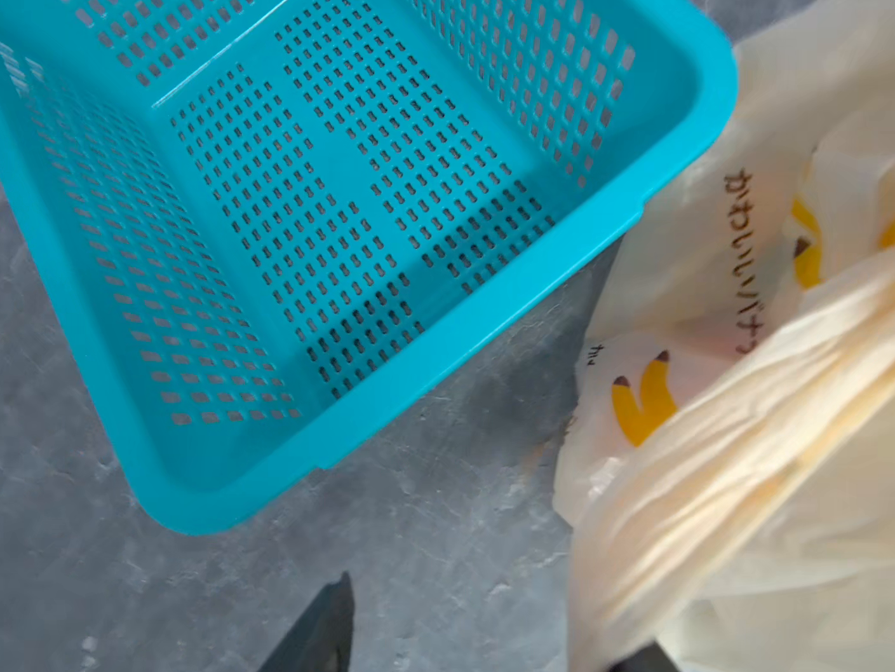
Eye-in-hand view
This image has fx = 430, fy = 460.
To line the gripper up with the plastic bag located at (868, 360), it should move 7.1 cm right and 5.5 cm up.
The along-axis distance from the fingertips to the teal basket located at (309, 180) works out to 25.5 cm.
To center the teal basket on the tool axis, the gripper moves 9.8 cm left and 6.1 cm up.
